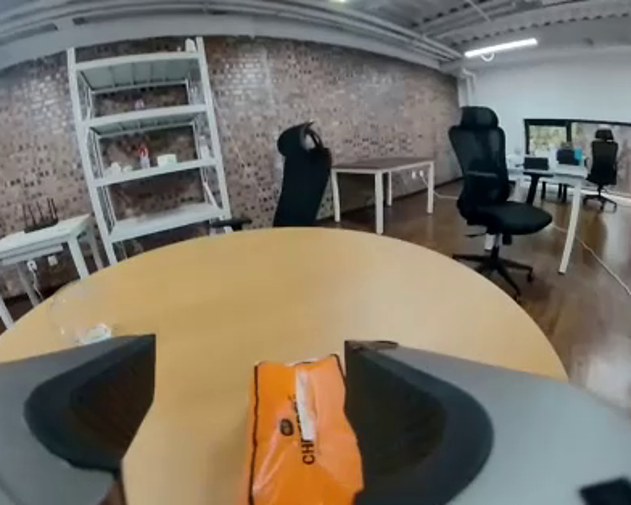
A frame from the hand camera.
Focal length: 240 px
### How far from the camera would you say point x=263, y=65 is? Give it in feet.
Approx. 6.7ft.

### Could you estimate how far point x=449, y=81 is from the camera? Give it in feet.
Approx. 13.5ft.

### How much distance lies between point x=263, y=65 and point x=169, y=20, point to point? Give it in feet.
Approx. 3.5ft.

